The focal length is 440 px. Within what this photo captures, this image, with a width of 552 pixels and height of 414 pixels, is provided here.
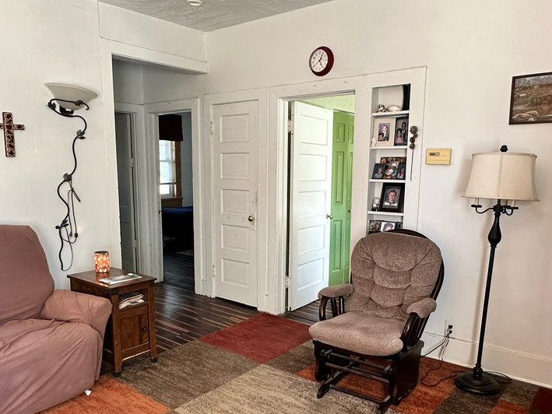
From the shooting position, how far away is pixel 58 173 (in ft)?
11.8

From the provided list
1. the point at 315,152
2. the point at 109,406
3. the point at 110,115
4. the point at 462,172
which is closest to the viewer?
the point at 109,406

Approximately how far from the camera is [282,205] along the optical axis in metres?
4.33

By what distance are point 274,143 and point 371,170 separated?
103 centimetres

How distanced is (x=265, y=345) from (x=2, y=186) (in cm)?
233

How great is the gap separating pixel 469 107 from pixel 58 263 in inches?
133

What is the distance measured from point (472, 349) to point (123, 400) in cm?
248

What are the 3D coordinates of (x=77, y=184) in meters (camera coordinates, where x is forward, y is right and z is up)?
(3.73, -1.64, 0.18)

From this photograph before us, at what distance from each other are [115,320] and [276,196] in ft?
6.27

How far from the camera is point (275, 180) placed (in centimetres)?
429

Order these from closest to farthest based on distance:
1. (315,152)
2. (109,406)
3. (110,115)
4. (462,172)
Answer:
(109,406) < (462,172) < (110,115) < (315,152)

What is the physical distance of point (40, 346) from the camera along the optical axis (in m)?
2.50

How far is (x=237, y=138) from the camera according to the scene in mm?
4563

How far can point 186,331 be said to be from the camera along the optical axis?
392 centimetres

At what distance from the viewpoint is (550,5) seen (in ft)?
9.40

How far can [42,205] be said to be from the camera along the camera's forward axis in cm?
351

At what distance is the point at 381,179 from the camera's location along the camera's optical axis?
3.64 metres

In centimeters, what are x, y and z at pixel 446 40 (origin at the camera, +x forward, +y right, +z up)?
(326, 122, 118)

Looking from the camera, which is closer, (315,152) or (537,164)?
(537,164)

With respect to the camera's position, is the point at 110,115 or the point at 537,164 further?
the point at 110,115

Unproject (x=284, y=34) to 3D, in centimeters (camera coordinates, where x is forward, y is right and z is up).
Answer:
(412, 8, 154)

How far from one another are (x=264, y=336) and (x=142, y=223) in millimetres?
2402

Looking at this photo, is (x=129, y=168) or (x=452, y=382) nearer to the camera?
(x=452, y=382)
